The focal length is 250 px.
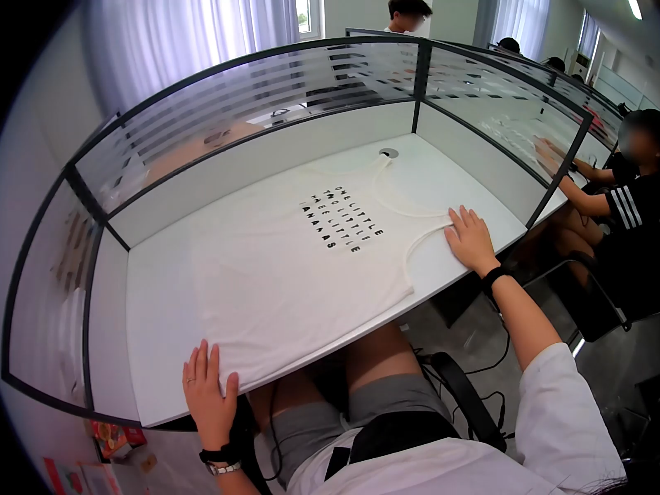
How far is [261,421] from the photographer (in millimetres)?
467

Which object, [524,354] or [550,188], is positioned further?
[550,188]

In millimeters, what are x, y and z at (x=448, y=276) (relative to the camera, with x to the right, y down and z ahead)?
(226, 54, 447)

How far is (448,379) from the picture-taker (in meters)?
0.418

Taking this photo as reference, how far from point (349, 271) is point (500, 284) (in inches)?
10.77

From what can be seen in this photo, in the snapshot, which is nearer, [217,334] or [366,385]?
[217,334]

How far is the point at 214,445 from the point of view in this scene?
283 millimetres

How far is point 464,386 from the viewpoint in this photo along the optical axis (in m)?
0.396

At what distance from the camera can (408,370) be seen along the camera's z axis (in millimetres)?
523

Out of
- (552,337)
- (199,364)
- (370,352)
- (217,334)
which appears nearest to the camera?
(552,337)

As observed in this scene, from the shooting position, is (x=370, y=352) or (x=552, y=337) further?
(x=370, y=352)

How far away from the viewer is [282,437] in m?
0.421

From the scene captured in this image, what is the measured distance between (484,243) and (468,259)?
6.7 centimetres

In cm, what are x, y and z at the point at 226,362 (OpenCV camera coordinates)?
(-18.9, 19.4, 38.7)

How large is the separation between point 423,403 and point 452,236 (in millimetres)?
370

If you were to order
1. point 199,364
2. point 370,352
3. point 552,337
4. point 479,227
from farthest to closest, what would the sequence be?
point 370,352
point 479,227
point 199,364
point 552,337

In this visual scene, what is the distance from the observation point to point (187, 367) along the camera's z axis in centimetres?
36.7

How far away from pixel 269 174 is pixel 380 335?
514 millimetres

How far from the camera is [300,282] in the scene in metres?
0.467

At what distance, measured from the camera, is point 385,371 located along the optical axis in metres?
0.525

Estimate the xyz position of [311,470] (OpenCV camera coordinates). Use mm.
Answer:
(-54, 421, 344)

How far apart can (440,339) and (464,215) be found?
34.18 inches

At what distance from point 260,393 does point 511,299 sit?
0.544 meters
